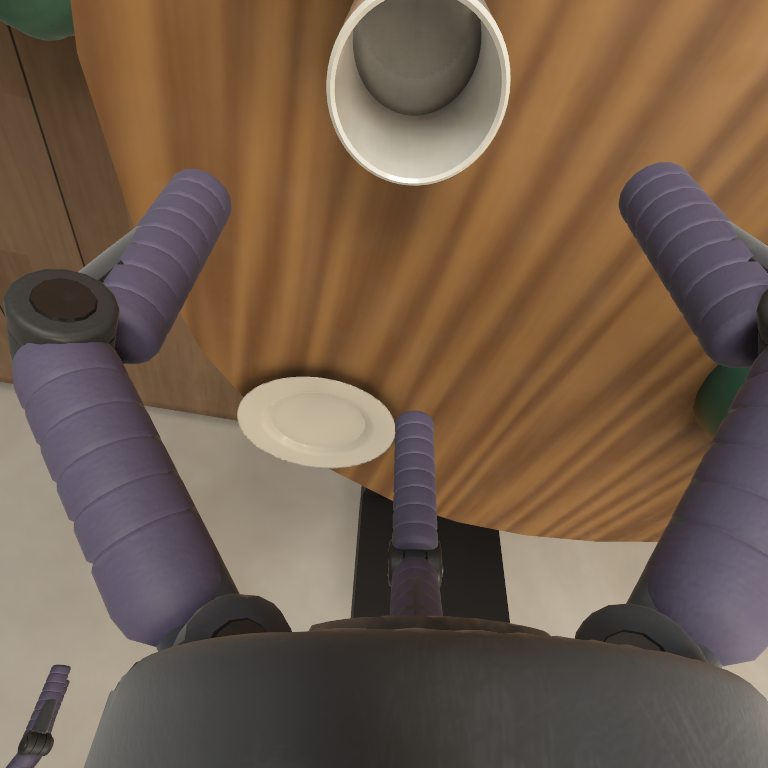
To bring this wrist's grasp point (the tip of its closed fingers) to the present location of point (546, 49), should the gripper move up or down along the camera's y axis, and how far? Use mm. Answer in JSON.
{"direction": "up", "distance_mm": 182}

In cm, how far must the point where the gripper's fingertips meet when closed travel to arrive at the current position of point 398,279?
30.7

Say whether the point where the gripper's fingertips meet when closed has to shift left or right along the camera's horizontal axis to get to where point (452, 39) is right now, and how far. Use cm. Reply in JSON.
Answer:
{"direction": "right", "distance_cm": 3.2}

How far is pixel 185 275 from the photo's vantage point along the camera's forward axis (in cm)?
8.6

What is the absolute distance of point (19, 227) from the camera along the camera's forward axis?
1301 mm

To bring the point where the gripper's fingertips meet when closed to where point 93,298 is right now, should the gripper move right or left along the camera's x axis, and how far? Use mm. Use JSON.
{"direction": "left", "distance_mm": 52}

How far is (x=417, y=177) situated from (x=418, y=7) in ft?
0.34

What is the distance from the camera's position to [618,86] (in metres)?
0.30

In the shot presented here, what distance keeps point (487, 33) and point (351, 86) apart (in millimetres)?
80

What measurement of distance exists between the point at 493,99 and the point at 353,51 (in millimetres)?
105

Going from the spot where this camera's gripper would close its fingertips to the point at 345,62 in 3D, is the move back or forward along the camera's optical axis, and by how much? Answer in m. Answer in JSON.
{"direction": "forward", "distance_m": 0.132}

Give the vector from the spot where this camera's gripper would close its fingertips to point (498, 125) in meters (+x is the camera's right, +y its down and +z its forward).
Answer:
(0.049, -0.107, 0.111)

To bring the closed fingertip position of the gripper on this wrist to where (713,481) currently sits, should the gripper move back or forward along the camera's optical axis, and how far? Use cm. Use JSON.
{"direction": "back", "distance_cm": 6.8}

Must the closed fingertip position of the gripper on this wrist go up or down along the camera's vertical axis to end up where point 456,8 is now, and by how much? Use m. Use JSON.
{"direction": "up", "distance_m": 0.193}

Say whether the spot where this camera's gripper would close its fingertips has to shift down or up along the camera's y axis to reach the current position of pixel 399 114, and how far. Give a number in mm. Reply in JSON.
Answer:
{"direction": "up", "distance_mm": 156}

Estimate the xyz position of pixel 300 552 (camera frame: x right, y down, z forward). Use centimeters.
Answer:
(-30.7, 62.0, 171.0)

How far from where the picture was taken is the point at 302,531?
1760 mm

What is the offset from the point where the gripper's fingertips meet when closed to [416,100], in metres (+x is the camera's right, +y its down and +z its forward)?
(0.012, -0.162, 0.180)

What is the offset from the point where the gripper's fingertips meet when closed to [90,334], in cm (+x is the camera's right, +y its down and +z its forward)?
(-5.1, 1.8, -6.1)

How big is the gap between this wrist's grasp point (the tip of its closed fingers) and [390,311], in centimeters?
33.2
